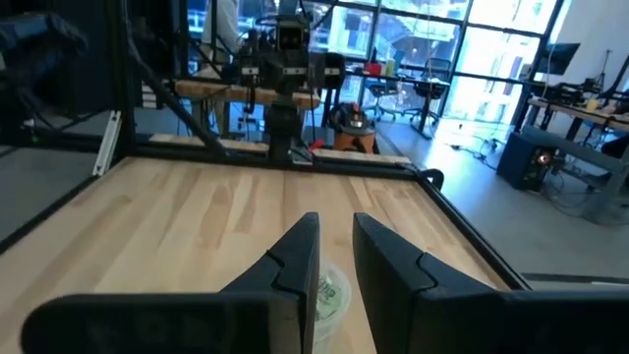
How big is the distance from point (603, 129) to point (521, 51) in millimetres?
1750

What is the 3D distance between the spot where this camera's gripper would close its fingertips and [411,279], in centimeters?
4.6

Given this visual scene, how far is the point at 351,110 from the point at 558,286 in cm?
191.3

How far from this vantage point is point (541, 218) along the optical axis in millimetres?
2691

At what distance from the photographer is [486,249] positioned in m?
0.558

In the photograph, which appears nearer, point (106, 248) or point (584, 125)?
point (106, 248)

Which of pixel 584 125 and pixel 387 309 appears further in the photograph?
pixel 584 125

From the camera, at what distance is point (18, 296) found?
36.2 centimetres

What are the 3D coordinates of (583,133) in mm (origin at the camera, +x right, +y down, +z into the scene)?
(2914, -449, 3428)

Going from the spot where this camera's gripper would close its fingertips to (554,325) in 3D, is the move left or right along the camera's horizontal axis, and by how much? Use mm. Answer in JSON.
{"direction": "right", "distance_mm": 18}

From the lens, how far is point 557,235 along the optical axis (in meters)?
2.458

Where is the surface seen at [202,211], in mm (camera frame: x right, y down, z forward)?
(-198, 66, 574)

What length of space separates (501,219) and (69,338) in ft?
9.807

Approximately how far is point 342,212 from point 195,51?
168.2 cm

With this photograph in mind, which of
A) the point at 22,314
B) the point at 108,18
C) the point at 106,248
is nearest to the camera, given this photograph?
the point at 22,314

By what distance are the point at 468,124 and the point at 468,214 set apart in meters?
2.438

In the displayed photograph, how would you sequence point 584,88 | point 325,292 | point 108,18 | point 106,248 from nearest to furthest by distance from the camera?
point 325,292 → point 106,248 → point 108,18 → point 584,88

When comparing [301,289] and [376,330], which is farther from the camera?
[376,330]

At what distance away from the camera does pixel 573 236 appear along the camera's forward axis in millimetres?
2476

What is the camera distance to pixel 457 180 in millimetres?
3245

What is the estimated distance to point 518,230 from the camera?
2.437 meters

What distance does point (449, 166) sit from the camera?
3.597 meters

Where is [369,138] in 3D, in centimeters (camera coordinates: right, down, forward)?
(46.7, -31.0, 270.7)

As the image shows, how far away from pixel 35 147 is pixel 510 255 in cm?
247.4

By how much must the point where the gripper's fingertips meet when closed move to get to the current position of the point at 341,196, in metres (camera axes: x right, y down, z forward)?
(0.051, 0.028, 0.599)

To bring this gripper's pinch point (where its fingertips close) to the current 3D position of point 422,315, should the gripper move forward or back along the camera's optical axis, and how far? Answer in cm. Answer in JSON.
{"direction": "back", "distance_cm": 5.2}

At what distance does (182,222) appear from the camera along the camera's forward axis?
0.537 m
